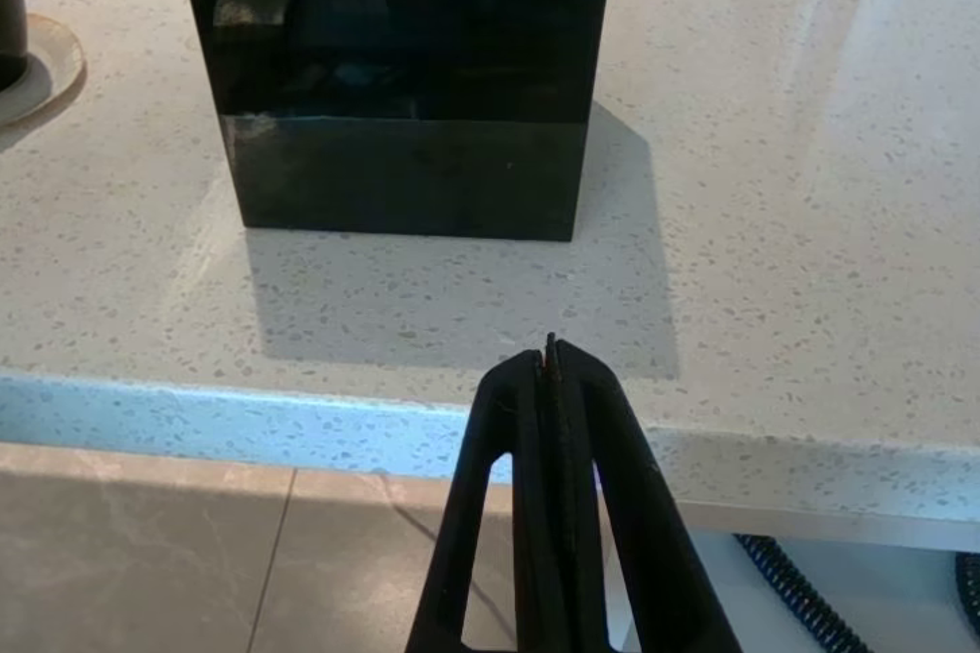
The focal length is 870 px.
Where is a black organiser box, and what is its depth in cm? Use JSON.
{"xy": [396, 33], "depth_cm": 25.7}
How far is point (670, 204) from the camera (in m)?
0.328
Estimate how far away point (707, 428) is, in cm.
25.9
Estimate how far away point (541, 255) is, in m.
0.309
